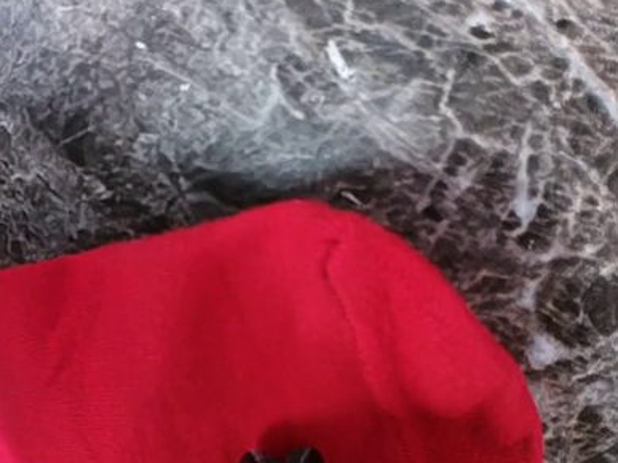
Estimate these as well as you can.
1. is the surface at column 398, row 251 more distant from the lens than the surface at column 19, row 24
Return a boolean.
false
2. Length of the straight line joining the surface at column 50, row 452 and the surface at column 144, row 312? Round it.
about 0.04 meters
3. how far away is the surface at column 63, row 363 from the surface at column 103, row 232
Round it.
about 0.03 meters
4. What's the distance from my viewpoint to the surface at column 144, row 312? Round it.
about 0.09 meters
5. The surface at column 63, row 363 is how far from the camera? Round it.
about 0.10 meters
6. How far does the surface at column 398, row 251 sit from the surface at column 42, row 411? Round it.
about 0.08 meters
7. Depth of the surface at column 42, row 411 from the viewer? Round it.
about 0.10 meters
